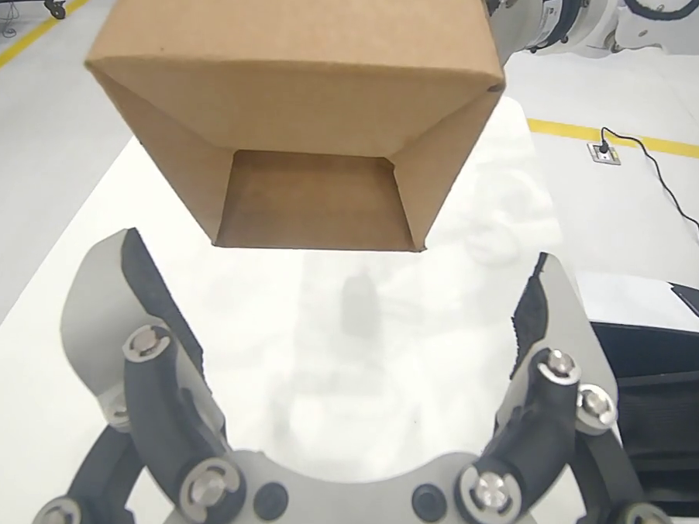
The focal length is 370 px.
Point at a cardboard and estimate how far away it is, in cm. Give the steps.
Pixel: (298, 53)
Endpoints: (88, 59), (502, 75)
Size in pixels = sqrt((502 - 88)^2 + (75 - 59)^2) = 414 px
True size: about 7.6 cm
Distance = focal length * true size / size in pixels = 370 * 7.6 / 414 = 6.8 cm
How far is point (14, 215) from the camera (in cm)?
116.1
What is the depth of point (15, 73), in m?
1.637
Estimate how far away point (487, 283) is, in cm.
42.0
